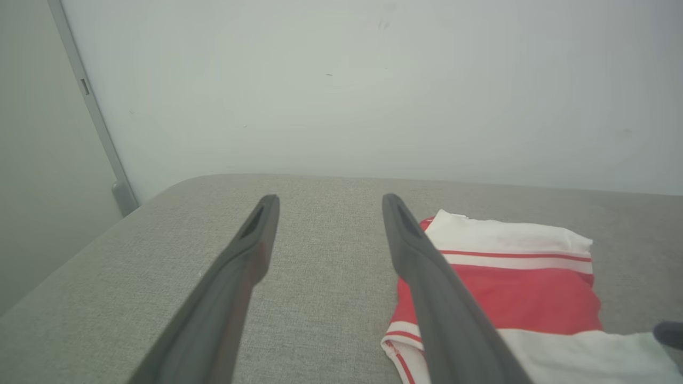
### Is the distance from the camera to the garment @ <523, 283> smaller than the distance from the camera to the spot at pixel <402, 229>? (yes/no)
No

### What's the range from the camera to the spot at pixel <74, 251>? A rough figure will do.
It's 61 centimeters away.

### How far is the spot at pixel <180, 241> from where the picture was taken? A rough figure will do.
The camera is 32 centimeters from the spot at pixel <180, 241>.

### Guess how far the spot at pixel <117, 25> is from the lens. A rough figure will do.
About 56 centimeters.

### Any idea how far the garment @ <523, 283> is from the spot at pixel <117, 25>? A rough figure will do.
Close to 85 centimeters.

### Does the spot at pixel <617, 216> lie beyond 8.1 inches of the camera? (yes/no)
Yes

